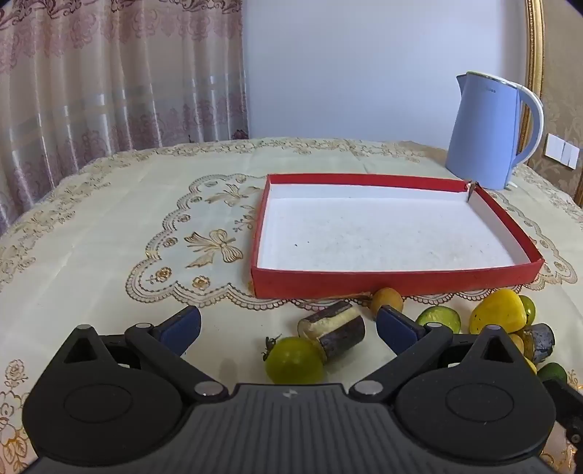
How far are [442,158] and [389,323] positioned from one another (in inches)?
23.15

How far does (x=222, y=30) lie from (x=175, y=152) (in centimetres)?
87.4

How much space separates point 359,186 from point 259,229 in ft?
0.577

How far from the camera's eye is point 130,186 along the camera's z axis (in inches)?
16.74

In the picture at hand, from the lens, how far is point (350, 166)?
480 millimetres

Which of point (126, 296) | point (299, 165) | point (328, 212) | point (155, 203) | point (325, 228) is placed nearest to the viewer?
point (126, 296)

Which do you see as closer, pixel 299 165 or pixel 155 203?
pixel 155 203

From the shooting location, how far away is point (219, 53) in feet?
3.310

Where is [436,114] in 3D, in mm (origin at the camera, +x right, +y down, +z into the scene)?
(643, -560, 978)

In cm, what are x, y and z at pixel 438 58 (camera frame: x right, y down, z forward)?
(60.8, -75.0, 80.2)

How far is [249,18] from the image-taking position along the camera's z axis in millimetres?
972

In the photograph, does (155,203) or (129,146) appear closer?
(155,203)

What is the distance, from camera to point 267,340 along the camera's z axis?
168 millimetres

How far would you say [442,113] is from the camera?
0.964 metres

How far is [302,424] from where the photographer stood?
4.8 centimetres

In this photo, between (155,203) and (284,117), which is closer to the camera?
(155,203)

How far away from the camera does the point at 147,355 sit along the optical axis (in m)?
0.071

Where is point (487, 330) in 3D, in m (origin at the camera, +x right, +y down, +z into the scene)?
(0.070, 0.031, 0.074)

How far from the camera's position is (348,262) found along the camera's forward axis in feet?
0.853

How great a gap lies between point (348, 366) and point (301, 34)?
1278 millimetres

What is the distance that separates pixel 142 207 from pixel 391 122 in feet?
3.558

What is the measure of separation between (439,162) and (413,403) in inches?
24.19

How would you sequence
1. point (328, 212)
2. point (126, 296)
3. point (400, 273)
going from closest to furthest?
1. point (400, 273)
2. point (126, 296)
3. point (328, 212)
